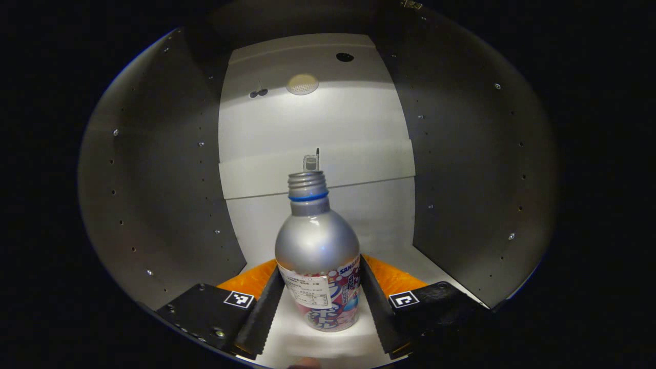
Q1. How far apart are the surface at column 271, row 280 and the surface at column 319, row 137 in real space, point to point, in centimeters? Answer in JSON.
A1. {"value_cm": 22.7}

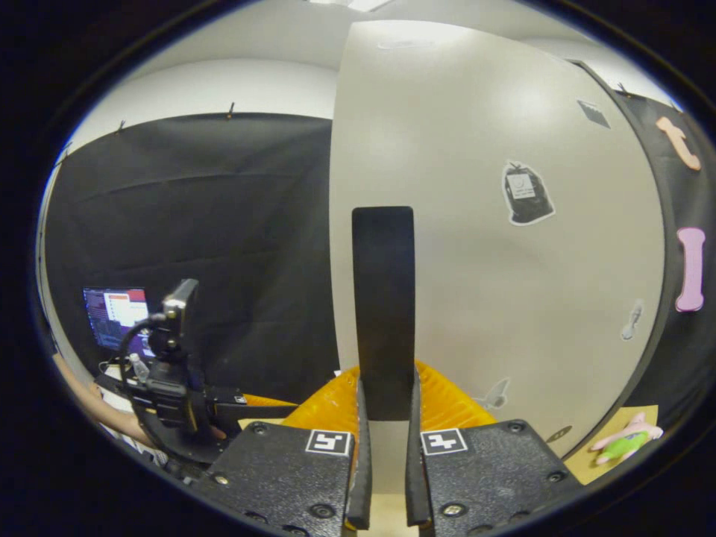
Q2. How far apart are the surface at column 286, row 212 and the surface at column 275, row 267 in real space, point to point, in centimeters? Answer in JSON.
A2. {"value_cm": 26.2}

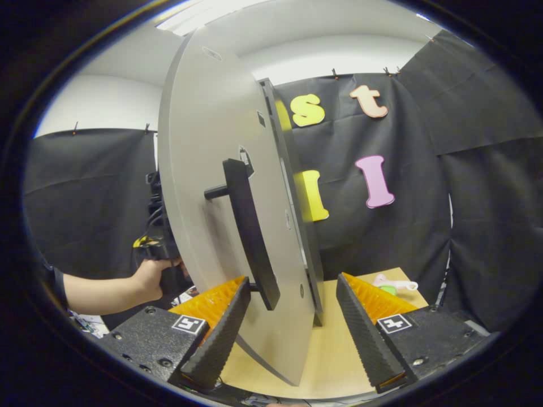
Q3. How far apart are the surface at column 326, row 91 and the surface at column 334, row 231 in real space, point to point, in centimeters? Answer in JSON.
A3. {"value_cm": 63.9}

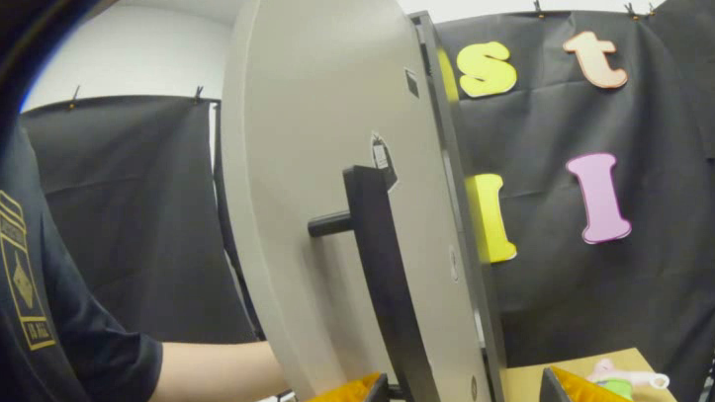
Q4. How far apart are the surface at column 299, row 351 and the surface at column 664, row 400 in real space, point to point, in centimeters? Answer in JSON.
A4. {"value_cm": 47.8}

